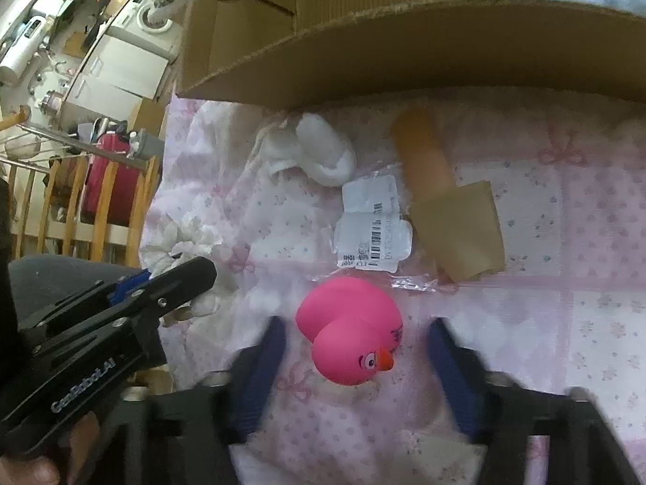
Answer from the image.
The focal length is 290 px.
Pushing the pink toy to the cardboard box at x=308, y=13 moves it, in depth from the camera, farther
the on-screen vertical direction for getting the cardboard box at x=308, y=13 to the pink toy is down
